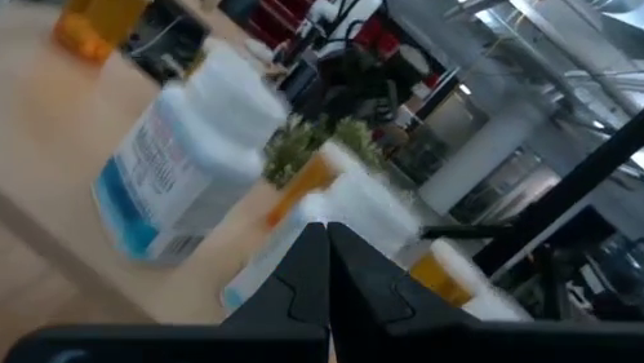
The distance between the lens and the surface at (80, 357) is 3 centimeters.
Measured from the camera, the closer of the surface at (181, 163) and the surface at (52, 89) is the surface at (181, 163).
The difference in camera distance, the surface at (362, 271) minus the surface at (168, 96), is -9 centimeters.
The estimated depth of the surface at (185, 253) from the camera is 18 centimeters.
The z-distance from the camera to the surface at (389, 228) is 18 centimeters.
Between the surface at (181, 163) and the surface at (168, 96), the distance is 3 centimeters.
